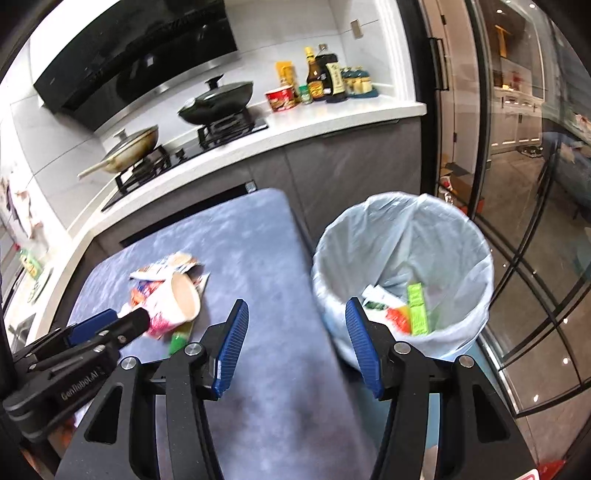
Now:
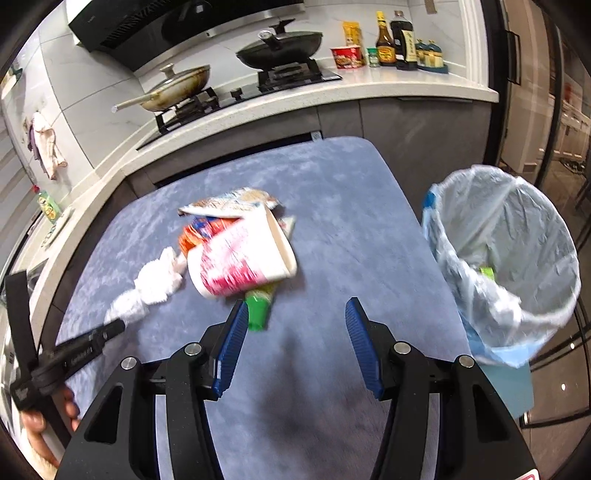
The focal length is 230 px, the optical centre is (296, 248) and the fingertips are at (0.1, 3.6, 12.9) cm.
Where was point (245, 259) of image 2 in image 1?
[160, 312]
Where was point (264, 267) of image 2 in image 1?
[171, 317]
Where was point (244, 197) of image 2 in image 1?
[172, 262]
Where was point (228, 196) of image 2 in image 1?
[163, 261]
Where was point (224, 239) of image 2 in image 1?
[153, 297]
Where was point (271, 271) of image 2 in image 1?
[175, 319]
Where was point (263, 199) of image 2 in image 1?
[185, 262]
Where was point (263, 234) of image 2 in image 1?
[169, 294]
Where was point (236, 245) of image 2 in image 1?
[157, 302]
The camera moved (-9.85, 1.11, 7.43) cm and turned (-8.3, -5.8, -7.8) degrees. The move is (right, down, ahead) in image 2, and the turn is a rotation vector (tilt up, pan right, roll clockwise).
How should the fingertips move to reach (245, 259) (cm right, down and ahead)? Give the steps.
In image 1: (160, 312)
Lens distortion: too large to triangulate
Estimated depth ≈ 16.7 cm
Right of the camera = (x - centre x) × depth / focal length = (245 - 296) × 16.7 / 230 = -3.7 cm
Down from the camera = (y - centre y) × depth / focal length = (259 - 248) × 16.7 / 230 = 0.8 cm
From the fingertips = (right, down, depth) - fingertips = (-3.7, 0.8, 16.7) - (0.1, 3.6, 12.9) = (-3.8, -2.8, 3.8) cm
Would closing now pinch that exact spot? no
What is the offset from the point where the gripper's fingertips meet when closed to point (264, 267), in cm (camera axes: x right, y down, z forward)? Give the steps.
In image 1: (171, 317)
Lens distortion: too large to triangulate
Estimated depth ≈ 16.5 cm
Right of the camera = (x - centre x) × depth / focal length = (264 - 296) × 16.5 / 230 = -2.3 cm
Down from the camera = (y - centre y) × depth / focal length = (267 - 248) × 16.5 / 230 = 1.4 cm
From the fingertips = (right, down, depth) - fingertips = (-2.3, 1.4, 16.5) - (0.1, 3.6, 12.9) = (-2.4, -2.2, 3.6) cm
Would closing now pinch that exact spot? no
